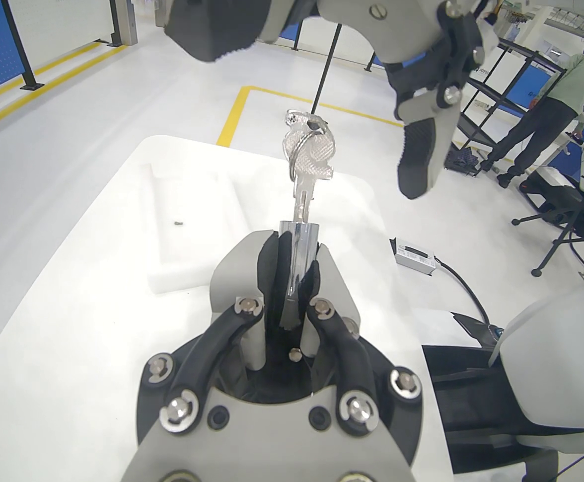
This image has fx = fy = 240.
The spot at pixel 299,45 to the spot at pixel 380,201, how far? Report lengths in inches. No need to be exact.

155 in or so.

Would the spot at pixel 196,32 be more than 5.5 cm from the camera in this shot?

Yes.

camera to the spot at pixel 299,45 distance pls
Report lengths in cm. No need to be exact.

I'd estimate 418 cm.

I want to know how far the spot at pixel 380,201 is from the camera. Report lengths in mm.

About 1835 mm from the camera.

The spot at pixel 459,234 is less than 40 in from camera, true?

No.

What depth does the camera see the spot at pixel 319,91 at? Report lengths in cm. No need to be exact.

Roughly 217 cm from the viewpoint.

